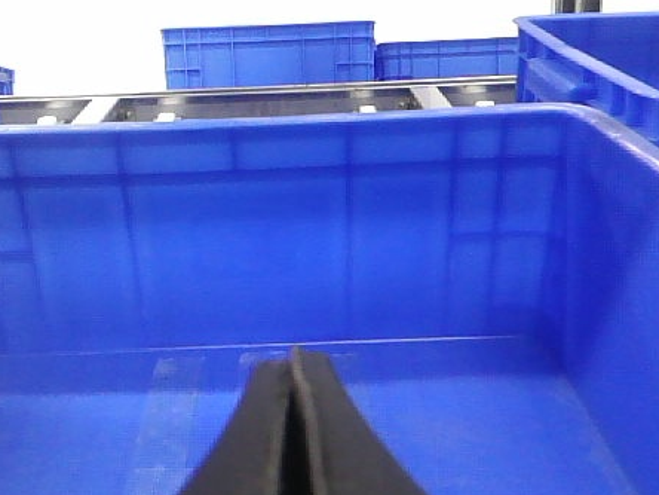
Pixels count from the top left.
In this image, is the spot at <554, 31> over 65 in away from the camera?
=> No
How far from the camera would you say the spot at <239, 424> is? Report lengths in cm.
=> 9.2 cm
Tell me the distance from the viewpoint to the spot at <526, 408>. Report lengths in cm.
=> 45.0 cm
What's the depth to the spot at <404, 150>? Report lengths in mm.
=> 448 mm
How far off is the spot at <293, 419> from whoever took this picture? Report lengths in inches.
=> 3.7 in
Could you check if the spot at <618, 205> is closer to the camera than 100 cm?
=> Yes
